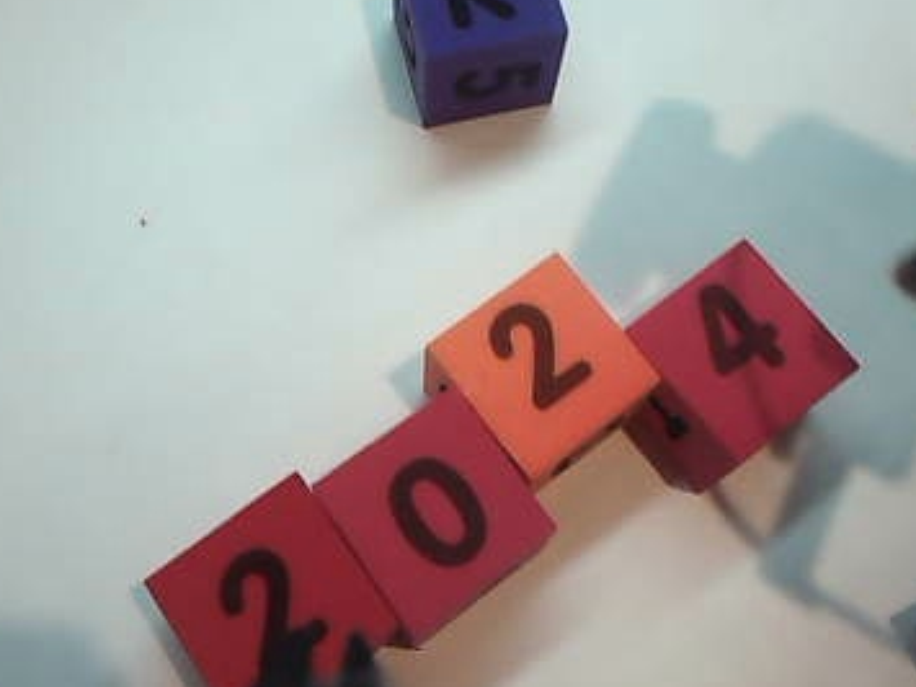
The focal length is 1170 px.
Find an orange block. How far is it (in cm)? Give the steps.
Position in the image: (537, 360)
Endpoints: (483, 307), (591, 442)
Span in pixels = √((591 - 483)² + (442 - 307)²) = 173 px
Actual span ≈ 5.1 cm
Distance = focal length × actual span / span in pixels = 1170 × 5.1 / 173 = 34.5 cm
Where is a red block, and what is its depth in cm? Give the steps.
Position in the image: (274, 569)
Endpoints: (188, 654), (349, 551)
Span in pixels = √((349 - 188)² + (654 - 551)²) = 191 px
Actual span ≈ 5.0 cm
Distance = focal length × actual span / span in pixels = 1170 × 5.0 / 191 = 30.6 cm
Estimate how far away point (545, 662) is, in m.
0.363
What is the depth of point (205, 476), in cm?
38.2
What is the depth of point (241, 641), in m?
0.315
